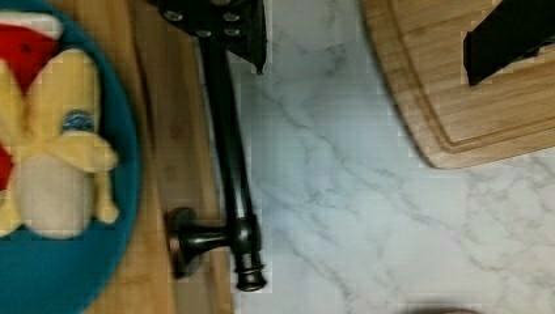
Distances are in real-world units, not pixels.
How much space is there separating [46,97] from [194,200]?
150mm

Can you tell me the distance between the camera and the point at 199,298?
1.068 feet

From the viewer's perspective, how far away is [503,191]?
0.36 metres

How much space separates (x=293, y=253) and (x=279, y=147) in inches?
4.06

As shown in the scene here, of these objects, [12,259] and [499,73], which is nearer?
[12,259]

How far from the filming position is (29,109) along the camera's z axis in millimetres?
234

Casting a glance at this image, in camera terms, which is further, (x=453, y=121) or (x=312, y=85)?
(x=312, y=85)

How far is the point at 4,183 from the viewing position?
0.26 meters

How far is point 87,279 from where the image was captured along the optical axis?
0.854 ft

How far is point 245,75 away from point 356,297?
238 mm

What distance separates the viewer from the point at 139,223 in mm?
272

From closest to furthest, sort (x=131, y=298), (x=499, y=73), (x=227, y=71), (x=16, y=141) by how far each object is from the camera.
(x=16, y=141) → (x=131, y=298) → (x=227, y=71) → (x=499, y=73)

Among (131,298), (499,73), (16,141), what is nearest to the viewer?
(16,141)

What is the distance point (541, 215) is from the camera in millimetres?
354

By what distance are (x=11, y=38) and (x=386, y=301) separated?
356 millimetres

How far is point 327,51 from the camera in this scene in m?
0.39

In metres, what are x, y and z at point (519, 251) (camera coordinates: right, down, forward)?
(0.207, 0.087, 0.357)

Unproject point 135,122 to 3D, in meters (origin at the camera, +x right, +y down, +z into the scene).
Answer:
(-0.099, -0.020, 0.271)

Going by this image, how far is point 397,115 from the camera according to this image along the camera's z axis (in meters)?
0.37

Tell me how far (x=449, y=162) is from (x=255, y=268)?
18.8cm

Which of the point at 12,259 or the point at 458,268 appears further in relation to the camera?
the point at 458,268

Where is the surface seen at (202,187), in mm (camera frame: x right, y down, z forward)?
(-76, 32, 376)

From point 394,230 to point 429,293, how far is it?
0.210ft
